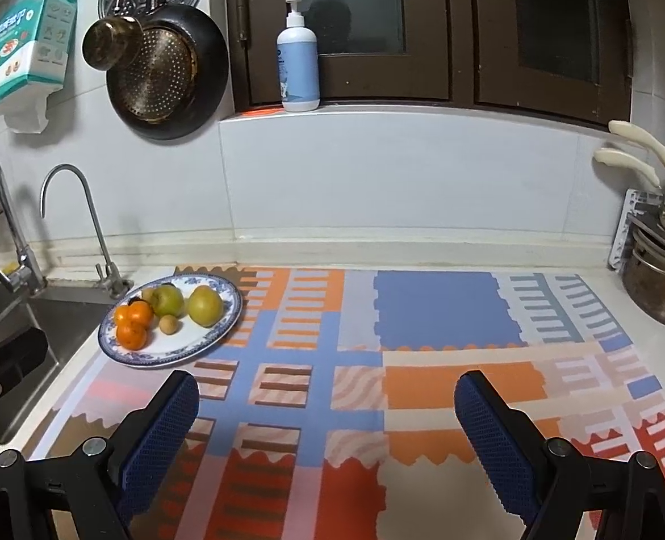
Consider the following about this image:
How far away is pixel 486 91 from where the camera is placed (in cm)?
48.8

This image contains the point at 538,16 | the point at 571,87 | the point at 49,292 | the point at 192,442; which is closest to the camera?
the point at 192,442

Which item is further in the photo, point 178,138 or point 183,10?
point 178,138

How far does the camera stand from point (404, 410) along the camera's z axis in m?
0.320

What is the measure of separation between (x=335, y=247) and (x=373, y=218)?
3.04 inches

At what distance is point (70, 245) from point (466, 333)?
31.18 inches

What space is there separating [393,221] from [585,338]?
34.6 cm

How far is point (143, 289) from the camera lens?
511 millimetres

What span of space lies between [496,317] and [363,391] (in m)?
0.221

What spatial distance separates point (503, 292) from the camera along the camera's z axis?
484mm

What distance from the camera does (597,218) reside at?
0.508 metres

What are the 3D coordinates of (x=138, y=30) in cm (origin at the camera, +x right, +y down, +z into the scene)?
(-28.3, -35.2, 36.5)

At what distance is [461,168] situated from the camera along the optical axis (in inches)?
19.65

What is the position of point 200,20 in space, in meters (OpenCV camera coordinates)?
(-0.188, -0.359, 0.381)

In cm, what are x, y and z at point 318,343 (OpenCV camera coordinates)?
(-1.7, 8.8, 41.4)

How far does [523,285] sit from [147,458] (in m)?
0.550

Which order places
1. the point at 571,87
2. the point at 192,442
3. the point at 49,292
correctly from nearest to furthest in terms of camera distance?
the point at 192,442 → the point at 571,87 → the point at 49,292

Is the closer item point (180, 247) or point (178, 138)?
point (178, 138)

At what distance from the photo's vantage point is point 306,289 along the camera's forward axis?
0.514m

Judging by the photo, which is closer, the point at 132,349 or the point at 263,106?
the point at 132,349

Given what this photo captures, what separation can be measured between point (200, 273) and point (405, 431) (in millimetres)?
404

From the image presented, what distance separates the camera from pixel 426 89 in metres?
0.502

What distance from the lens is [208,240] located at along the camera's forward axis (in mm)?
585
